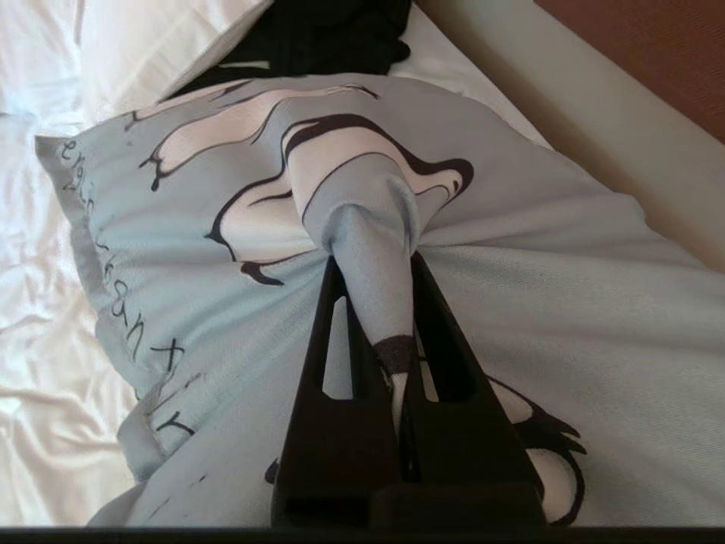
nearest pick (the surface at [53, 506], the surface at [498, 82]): the surface at [53, 506]
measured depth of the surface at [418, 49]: 78.6 cm
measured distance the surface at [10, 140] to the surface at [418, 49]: 73.5 cm
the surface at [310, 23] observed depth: 73.5 cm
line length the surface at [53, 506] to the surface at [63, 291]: 29.1 cm
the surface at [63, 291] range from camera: 68.7 cm
